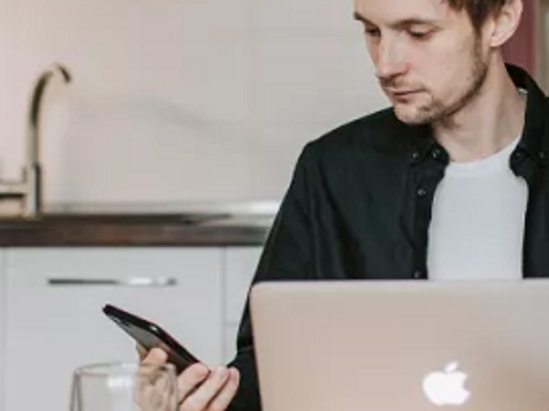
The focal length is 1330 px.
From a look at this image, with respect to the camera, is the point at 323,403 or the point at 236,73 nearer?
the point at 323,403

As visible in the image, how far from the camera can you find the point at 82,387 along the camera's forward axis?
1.11m

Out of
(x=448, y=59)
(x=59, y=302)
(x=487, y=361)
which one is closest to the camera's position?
(x=487, y=361)

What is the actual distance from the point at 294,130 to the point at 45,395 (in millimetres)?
937

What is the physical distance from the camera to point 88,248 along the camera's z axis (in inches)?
118

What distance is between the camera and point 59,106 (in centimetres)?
355

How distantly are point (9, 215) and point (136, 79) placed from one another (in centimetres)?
48

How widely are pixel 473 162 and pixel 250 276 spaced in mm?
1076

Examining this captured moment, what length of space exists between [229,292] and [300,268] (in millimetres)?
1042

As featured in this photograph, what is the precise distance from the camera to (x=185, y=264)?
297 cm

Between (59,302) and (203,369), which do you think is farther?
(59,302)

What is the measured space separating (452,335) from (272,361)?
0.16m

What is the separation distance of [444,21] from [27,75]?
6.47 feet

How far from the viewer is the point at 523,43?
125 inches

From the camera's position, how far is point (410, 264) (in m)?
1.88

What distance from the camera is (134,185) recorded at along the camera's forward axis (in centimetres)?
352

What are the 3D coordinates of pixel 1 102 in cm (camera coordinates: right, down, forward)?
(-72, -27, 357)

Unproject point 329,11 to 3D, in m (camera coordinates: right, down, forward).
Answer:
(0.14, -0.51, 3.44)

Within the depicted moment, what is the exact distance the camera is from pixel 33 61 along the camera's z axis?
3557 millimetres

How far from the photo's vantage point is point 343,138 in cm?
202

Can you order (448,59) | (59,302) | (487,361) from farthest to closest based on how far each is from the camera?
(59,302)
(448,59)
(487,361)

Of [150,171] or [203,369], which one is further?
[150,171]

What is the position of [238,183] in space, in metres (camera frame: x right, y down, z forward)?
(-0.09, -0.06, 3.47)
